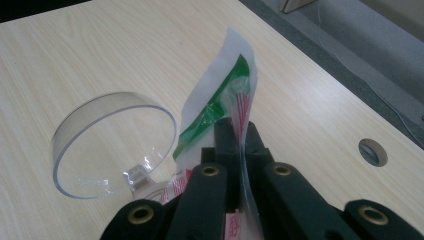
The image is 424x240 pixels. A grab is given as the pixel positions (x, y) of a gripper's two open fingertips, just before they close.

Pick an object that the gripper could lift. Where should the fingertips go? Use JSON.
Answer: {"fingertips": [[28, 187], [164, 113]]}

